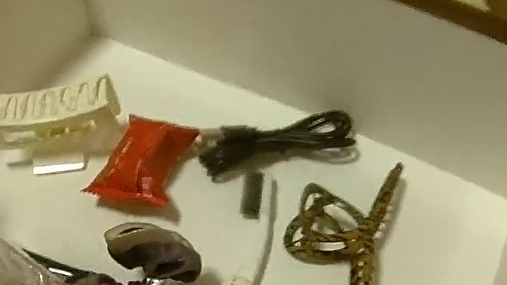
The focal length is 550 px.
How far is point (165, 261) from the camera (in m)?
0.251
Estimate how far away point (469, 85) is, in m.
0.258
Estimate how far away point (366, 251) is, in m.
0.279
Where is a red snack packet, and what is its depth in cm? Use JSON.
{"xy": [149, 150], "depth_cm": 30.6}
